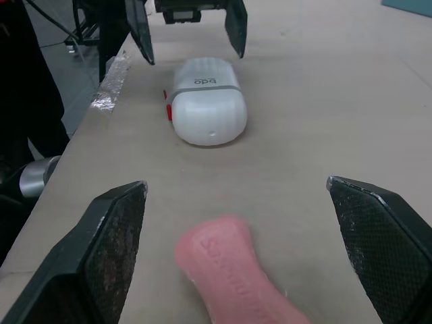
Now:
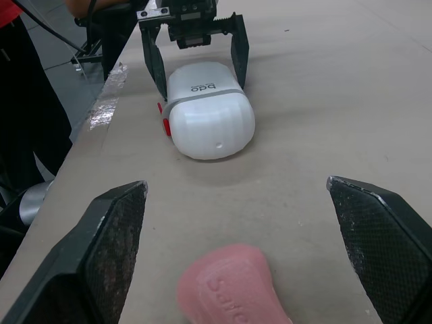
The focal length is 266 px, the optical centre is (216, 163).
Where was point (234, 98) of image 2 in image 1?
[231, 94]
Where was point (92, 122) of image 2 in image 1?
[97, 105]
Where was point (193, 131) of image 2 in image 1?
[193, 119]
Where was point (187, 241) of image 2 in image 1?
[183, 212]
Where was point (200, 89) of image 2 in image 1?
[202, 82]
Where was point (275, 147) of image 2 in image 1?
[263, 138]
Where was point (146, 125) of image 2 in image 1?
[148, 112]
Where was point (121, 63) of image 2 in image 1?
[124, 51]
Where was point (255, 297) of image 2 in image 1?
[238, 254]
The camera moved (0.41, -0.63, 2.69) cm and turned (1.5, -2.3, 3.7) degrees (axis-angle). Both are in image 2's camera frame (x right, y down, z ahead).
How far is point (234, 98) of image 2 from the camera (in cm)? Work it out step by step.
Same point in image 1: (231, 94)
Lens distortion: small
With the camera's turn undone = (231, 94) rotated by (-1.5, 2.3, -3.7) degrees = (237, 100)
Parallax in x = 237 - 234 = 3 px, too small to triangulate
Depth by eye: about 19.9 cm
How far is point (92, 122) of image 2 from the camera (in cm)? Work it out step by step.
Same point in image 1: (97, 105)
Lens distortion: small
With the camera's turn undone = (97, 105) rotated by (-1.5, 2.3, -3.7) degrees = (107, 120)
Parallax in x = 107 - 92 = 15 px
Pixels from centre = 107 - 216 = -109 px
Depth = (focal length * move right - pixels from centre * move ahead) / parallax = (266 * 0.41 - (-109) * 2.69) / 15 = (109.06 - (-293.21)) / 15 = 402.27 / 15 = 26.8 cm
